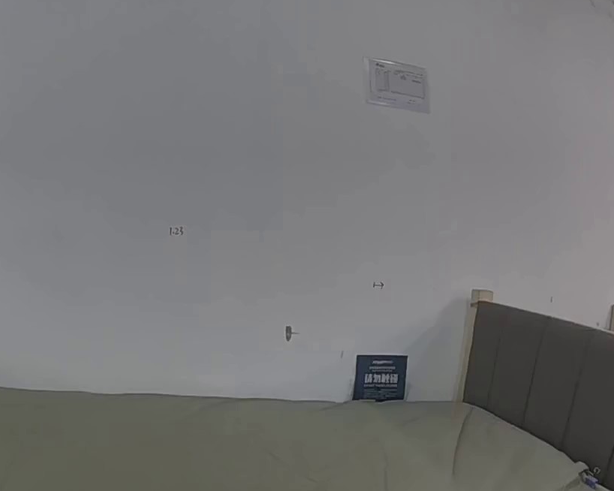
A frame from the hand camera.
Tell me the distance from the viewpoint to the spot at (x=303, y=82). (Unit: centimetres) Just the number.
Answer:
125.6
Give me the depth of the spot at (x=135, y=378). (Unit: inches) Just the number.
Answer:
43.8
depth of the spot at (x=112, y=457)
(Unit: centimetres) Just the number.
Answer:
65.9
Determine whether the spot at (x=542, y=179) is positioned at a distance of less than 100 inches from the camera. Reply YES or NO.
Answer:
YES
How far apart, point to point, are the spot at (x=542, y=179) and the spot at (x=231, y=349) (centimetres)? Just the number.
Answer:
126.1
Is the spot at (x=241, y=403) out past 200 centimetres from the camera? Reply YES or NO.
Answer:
NO
